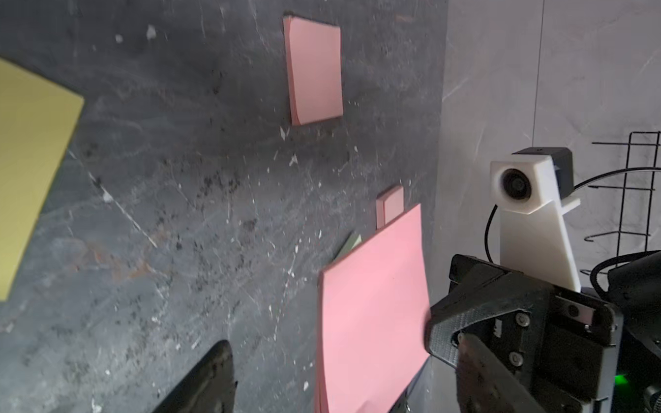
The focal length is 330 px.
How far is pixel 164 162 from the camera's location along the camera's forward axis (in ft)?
0.579

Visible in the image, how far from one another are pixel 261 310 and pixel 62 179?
0.509 feet

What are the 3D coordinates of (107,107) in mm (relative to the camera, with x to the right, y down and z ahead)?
(-100, -42, 150)

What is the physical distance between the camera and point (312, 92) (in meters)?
0.268

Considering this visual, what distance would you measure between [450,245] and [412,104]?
373 millimetres

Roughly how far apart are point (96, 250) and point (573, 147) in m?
0.751

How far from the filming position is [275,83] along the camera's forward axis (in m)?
0.238

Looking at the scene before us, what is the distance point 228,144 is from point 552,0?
726 millimetres

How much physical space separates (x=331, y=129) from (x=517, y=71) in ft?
1.809

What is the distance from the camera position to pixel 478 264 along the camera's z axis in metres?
0.207

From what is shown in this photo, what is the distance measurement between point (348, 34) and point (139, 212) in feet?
0.813

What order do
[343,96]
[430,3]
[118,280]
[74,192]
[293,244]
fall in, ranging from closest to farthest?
1. [74,192]
2. [118,280]
3. [293,244]
4. [343,96]
5. [430,3]

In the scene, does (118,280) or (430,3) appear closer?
(118,280)

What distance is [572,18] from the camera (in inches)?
23.12

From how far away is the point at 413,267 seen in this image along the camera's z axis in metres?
0.156

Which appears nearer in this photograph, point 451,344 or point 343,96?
point 451,344

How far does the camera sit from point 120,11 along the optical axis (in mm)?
147

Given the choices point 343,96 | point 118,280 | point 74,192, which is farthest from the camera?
point 343,96

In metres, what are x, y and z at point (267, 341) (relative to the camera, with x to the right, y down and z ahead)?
(-0.048, 0.096, 0.269)

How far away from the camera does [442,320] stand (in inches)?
6.60

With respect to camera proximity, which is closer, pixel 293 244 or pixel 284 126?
pixel 284 126

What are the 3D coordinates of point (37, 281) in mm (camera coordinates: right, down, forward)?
(-116, 27, 141)

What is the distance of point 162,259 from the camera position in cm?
18.4
